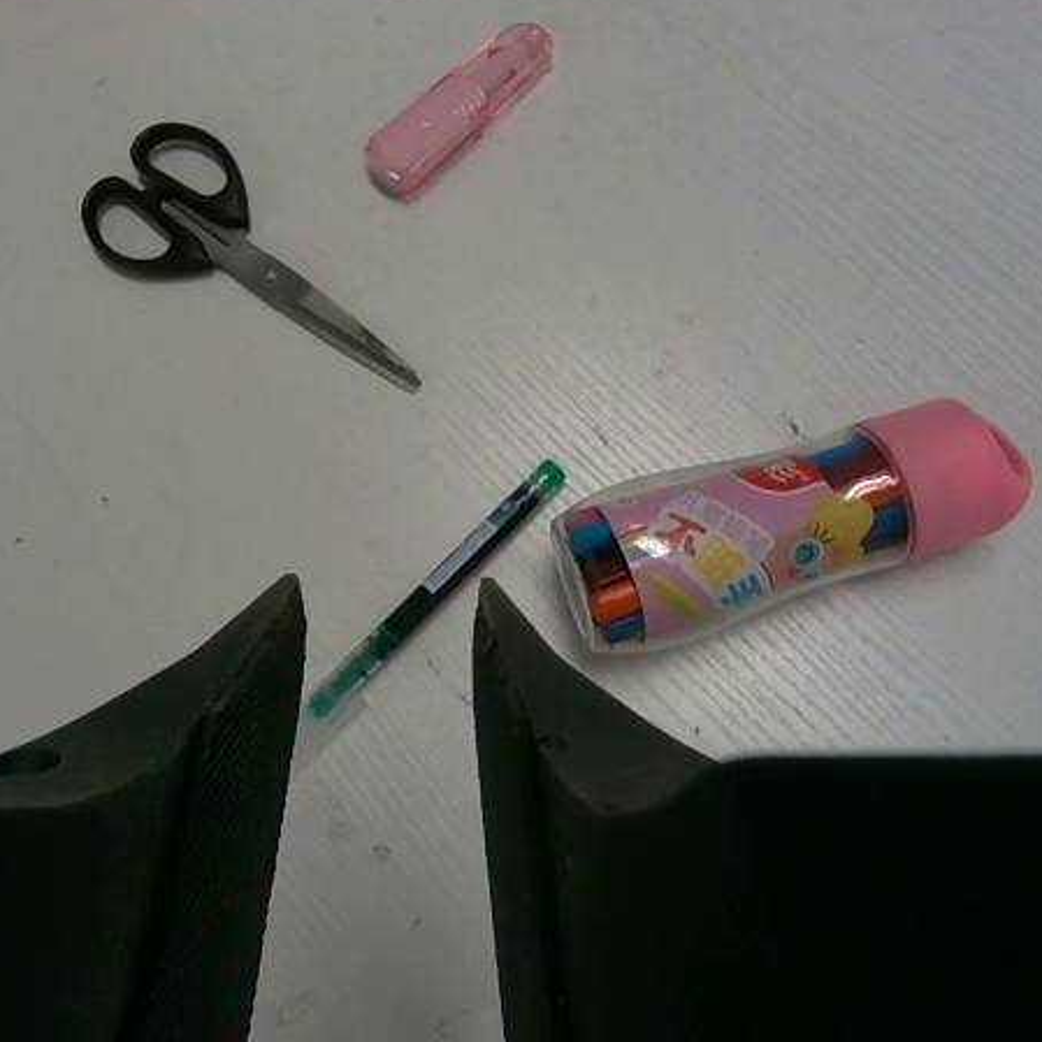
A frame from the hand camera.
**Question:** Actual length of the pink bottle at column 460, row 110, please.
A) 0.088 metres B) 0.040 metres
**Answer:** A) 0.088 metres

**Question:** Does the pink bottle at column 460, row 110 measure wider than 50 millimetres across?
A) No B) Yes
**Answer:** A) No

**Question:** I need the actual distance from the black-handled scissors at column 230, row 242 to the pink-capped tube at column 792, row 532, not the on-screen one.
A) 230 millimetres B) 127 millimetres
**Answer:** A) 230 millimetres

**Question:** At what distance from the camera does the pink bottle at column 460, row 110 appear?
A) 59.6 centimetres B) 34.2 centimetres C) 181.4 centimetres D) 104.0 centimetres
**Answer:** B) 34.2 centimetres

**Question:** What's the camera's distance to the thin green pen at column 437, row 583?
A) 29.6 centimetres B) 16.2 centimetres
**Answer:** A) 29.6 centimetres

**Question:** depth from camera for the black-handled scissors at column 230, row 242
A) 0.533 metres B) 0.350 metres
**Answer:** B) 0.350 metres

